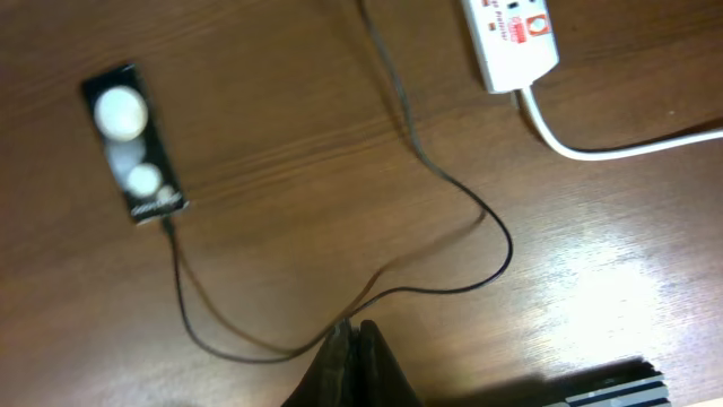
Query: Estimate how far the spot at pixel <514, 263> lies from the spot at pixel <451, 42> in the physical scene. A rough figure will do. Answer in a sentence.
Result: distance from the spot at pixel <451, 42> to the spot at pixel <514, 263> is roughly 24 centimetres
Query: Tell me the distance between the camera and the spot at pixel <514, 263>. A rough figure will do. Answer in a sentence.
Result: The spot at pixel <514, 263> has a depth from the camera of 39 centimetres.
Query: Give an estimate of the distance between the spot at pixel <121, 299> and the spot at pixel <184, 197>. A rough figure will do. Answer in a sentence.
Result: Between the spot at pixel <121, 299> and the spot at pixel <184, 197>, the distance is 15 centimetres.
